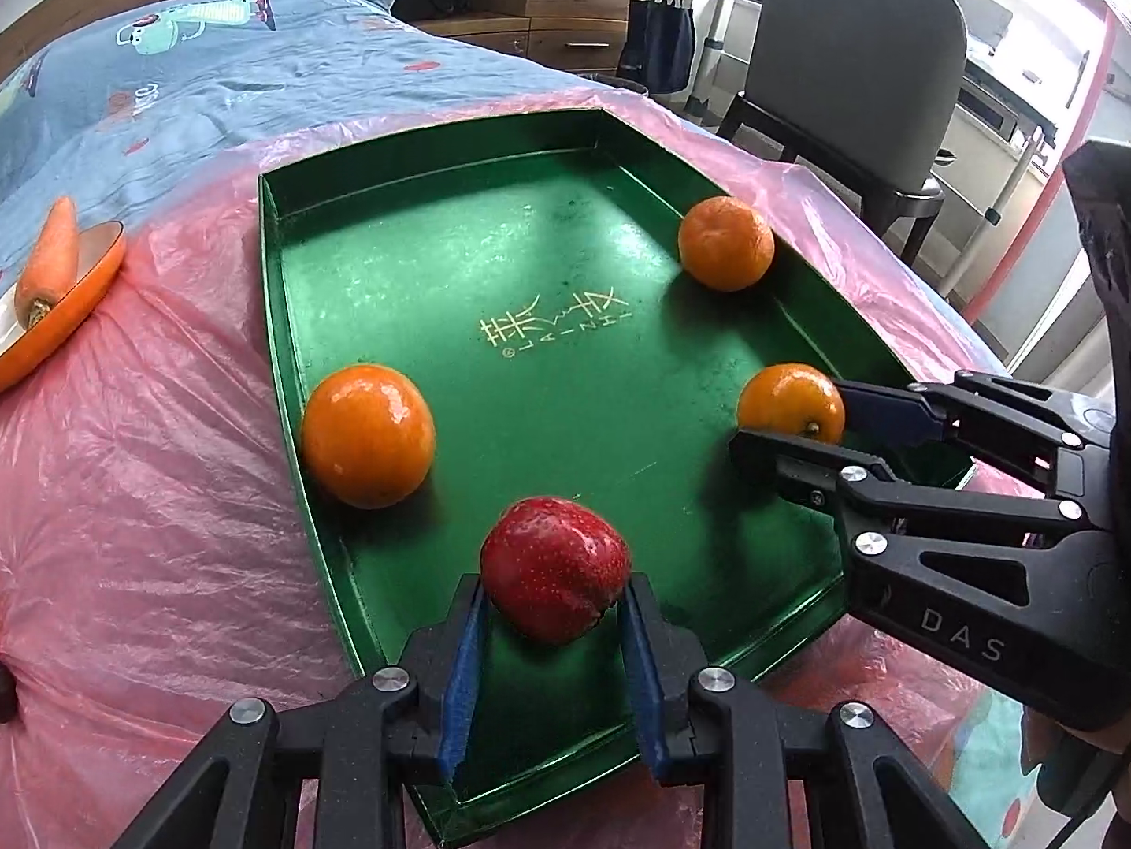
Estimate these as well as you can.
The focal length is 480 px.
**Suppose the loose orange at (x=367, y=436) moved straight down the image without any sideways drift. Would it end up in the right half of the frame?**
No.

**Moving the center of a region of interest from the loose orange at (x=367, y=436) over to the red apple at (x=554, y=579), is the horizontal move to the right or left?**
Right.

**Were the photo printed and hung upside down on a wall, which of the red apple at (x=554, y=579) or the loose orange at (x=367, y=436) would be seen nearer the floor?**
The loose orange.

